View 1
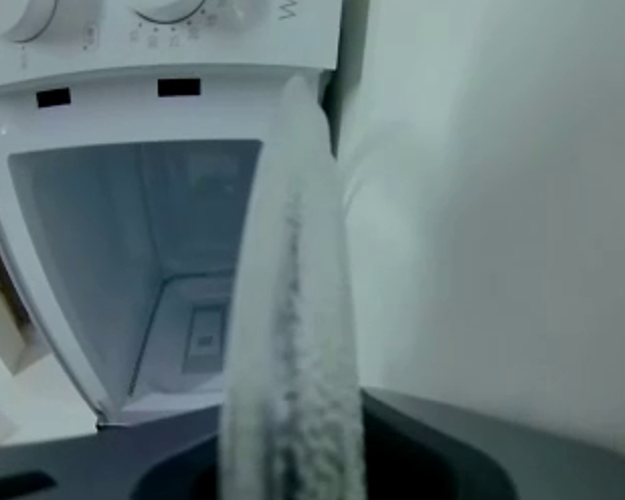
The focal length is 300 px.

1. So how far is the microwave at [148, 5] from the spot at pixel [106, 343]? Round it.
~0.32 m
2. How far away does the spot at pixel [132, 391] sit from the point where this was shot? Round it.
~0.32 m
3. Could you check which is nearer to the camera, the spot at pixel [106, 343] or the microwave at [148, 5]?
The microwave at [148, 5]
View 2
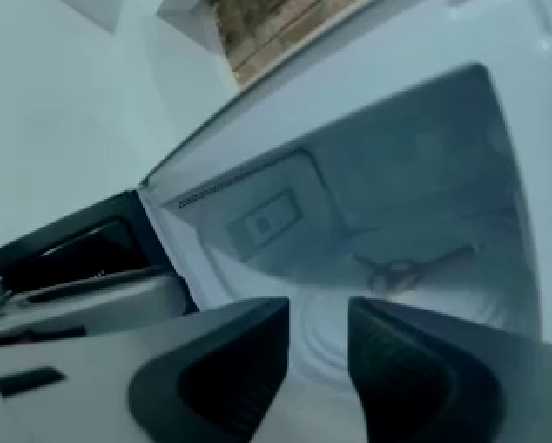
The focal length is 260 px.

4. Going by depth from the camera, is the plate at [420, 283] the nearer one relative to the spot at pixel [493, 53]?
No
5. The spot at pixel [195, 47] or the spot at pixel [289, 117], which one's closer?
The spot at pixel [289, 117]
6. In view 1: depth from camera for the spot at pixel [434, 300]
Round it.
~0.11 m
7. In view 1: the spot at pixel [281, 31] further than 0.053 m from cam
Yes
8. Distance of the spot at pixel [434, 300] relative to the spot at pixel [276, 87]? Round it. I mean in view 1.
~0.14 m
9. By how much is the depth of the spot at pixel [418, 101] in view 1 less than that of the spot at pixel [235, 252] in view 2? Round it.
0.24 m
